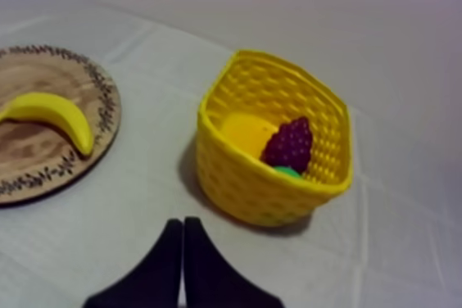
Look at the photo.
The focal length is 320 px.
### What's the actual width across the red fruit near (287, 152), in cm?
My estimate is 5.3 cm.

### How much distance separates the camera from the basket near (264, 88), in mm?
It's roughly 447 mm from the lens.

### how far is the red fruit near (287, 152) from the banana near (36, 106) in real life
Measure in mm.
~314 mm

